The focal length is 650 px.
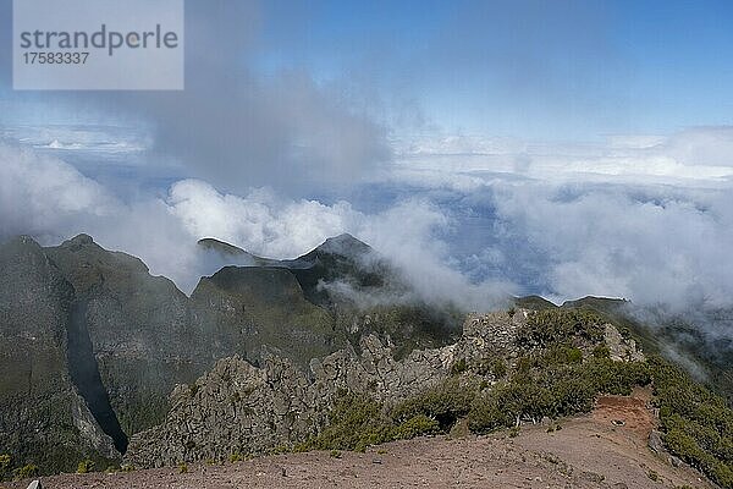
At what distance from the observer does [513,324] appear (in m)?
50.5

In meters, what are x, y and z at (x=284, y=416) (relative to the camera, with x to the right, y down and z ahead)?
(-10.06, 20.95, 79.38)

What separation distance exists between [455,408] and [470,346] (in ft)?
41.7

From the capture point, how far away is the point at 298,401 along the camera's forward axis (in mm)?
79562

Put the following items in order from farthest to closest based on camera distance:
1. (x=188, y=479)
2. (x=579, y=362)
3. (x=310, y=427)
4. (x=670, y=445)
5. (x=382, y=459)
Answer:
(x=310, y=427) → (x=579, y=362) → (x=670, y=445) → (x=382, y=459) → (x=188, y=479)

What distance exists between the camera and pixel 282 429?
7544 cm

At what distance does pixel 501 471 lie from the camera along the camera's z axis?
2417cm

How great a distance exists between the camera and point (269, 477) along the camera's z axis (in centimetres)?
2223

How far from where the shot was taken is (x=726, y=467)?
31172mm

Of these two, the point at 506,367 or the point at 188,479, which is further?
the point at 506,367

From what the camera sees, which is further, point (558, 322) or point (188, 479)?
point (558, 322)

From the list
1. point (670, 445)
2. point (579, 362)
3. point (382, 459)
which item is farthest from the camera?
point (579, 362)

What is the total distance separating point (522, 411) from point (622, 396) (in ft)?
22.5

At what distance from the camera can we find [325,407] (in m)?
74.2

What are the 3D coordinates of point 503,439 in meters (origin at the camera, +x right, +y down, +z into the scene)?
(6.28, 8.91, 29.73)

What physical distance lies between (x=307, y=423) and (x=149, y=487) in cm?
4884

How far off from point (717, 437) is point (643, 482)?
1141 centimetres

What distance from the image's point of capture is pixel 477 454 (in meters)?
26.5

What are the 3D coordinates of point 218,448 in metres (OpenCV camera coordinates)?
(-18.13, 24.85, 79.44)

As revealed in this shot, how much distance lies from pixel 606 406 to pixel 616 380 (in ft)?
7.86

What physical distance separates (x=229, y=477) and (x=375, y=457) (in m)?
6.51

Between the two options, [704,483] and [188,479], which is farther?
[704,483]

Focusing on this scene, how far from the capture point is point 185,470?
2366 centimetres
